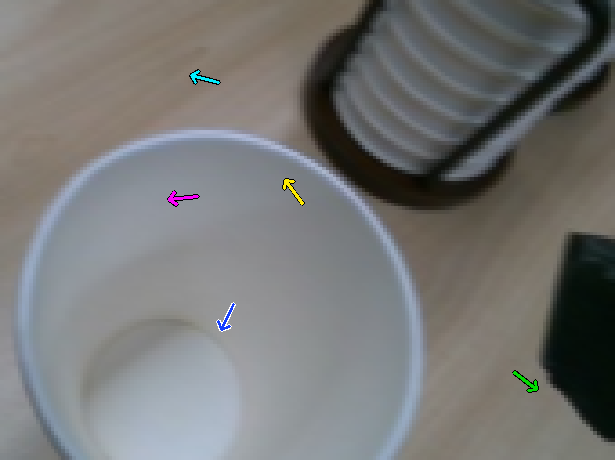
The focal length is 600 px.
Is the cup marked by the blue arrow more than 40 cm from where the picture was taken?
no
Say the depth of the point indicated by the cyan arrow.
28.7 cm
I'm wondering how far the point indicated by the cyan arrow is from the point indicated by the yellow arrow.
15.8 cm
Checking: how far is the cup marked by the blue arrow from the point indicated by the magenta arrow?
7.7 cm
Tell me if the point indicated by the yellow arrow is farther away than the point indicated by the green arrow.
no
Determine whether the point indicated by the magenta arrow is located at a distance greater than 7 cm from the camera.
yes
